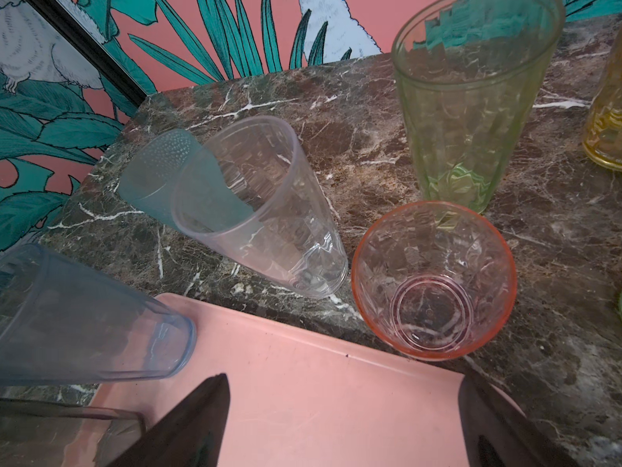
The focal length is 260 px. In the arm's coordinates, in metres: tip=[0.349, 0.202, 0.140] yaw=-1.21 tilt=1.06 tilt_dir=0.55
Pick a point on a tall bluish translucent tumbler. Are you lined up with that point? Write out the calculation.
Tall bluish translucent tumbler: pixel (63, 326)
Where the gripper would land if lowered straight down: (392, 405)
Gap right in the picture ≈ -0.186 m
Gap up in the picture ≈ 0.041 m
Picture right, in the arm's axes = (cos(yaw), sin(yaw)) = (cos(-1.21), sin(-1.21)) = (0.353, -0.936)
Picture up, in the arm's axes = (-sin(yaw), cos(yaw)) = (0.936, 0.353)
Move = gap right × picture right + gap up × picture up = -0.186 × (0.353, -0.936) + 0.041 × (0.936, 0.353) = (-0.027, 0.189) m
Target = tip + move = (0.349, 0.202) + (-0.027, 0.189) = (0.322, 0.391) m
Distance to move = √((-0.027)² + 0.189²) = 0.191 m
Lined up (within 0.02 m)? 0.191 ≥ 0.02, so no
